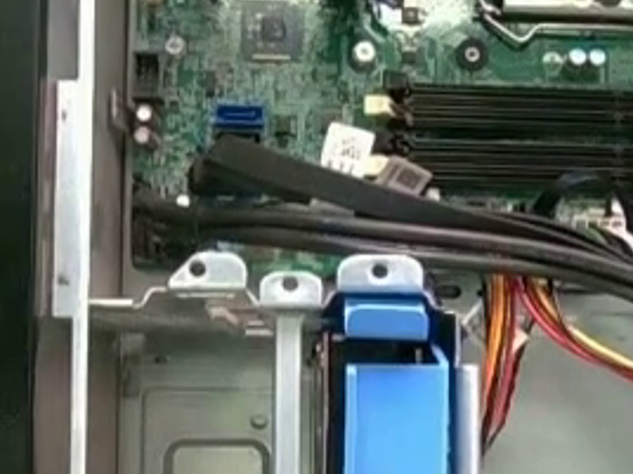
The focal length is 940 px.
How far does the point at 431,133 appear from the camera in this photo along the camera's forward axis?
331 mm

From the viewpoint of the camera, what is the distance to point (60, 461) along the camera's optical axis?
17.2cm

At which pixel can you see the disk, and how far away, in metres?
(390, 423), 0.182 metres

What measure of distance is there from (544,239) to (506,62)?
3.72 inches

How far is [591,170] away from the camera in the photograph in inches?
12.81

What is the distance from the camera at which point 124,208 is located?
33.0cm

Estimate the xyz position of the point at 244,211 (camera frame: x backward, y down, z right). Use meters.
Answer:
(-0.271, -0.007, -0.020)

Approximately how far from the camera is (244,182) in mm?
274

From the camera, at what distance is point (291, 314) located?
0.618ft

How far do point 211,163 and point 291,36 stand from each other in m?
0.080

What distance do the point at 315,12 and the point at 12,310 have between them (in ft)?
0.663

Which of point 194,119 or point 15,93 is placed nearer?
point 15,93

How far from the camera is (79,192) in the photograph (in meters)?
0.179

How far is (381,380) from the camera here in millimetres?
184

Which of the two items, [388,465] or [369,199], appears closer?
[388,465]

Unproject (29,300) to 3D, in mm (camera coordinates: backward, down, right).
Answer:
(-169, 12, -50)

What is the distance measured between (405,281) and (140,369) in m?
0.174

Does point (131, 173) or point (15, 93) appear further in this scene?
point (131, 173)
